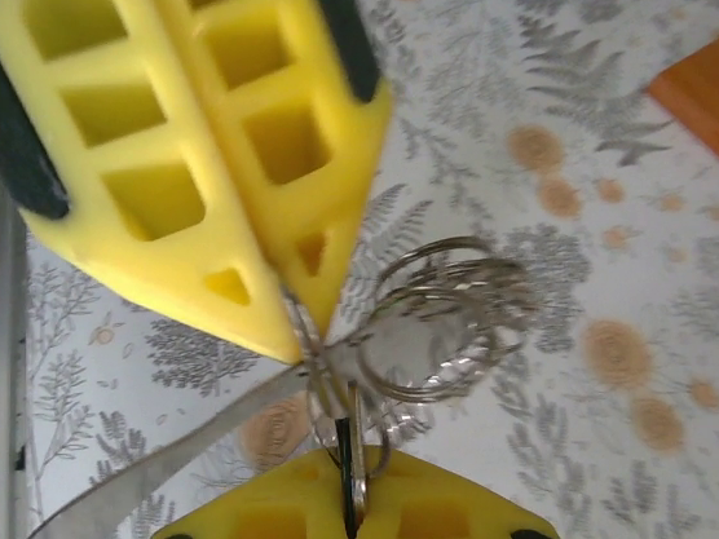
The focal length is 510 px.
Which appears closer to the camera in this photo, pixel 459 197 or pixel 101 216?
pixel 101 216

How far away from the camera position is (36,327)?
0.816 ft

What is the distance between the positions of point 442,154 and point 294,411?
19.3 centimetres

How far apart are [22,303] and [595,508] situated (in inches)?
12.28

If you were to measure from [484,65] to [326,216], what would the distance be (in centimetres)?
35.8

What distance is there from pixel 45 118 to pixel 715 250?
38.6 centimetres

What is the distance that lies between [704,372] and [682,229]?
0.098 metres

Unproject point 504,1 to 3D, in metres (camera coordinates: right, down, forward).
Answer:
(0.119, -0.219, 0.420)

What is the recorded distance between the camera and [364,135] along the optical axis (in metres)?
0.071

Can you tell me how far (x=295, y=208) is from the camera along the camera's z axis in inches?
2.69

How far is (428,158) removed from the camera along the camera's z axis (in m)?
0.334

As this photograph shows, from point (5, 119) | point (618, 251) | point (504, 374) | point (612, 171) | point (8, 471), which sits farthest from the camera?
point (612, 171)

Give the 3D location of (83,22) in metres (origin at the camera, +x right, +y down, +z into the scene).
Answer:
(-0.036, -0.032, 0.064)

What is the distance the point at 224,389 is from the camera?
9.80 inches

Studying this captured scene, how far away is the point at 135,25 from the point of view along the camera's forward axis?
0.061m

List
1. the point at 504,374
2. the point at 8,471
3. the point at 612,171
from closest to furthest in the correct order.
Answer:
the point at 8,471, the point at 504,374, the point at 612,171

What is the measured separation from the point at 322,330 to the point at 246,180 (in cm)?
2.4

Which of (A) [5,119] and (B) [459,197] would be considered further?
(B) [459,197]

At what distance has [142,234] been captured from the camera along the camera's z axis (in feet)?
0.223

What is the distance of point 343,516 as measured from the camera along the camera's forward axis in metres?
0.067

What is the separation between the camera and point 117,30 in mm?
65

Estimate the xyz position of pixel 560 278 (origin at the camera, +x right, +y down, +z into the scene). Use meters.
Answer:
(0.121, 0.006, 0.307)
